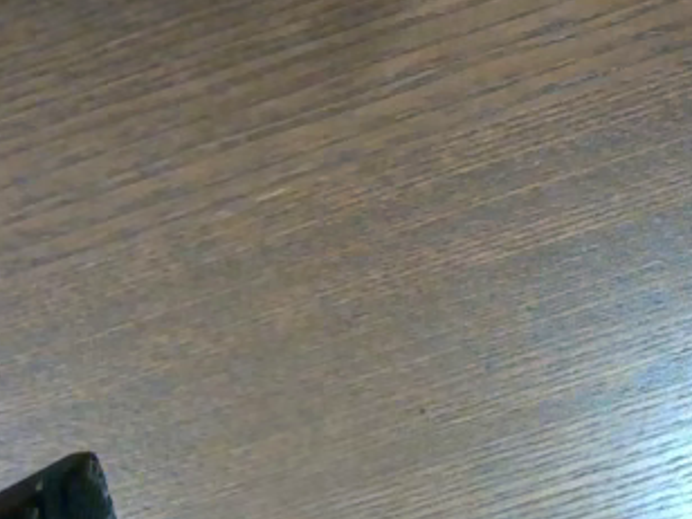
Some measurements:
the spot at pixel (470, 205) z distance from camera: 7.2 inches
straight-line distance the spot at pixel (104, 133) to the spot at pixel (470, 205): 3.7 inches
measured depth of the spot at pixel (589, 75): 6.8 inches
the spot at pixel (641, 1) depth estimate: 6.6 inches
true distance the spot at pixel (650, 479) to the spot at pixel (272, 315): 4.4 inches
depth to the spot at pixel (272, 315): 7.7 inches
3D dist the spot at pixel (589, 75) to the spot at pixel (641, 1): 0.9 inches
lens-to-spot at pixel (277, 439) distance: 8.0 inches
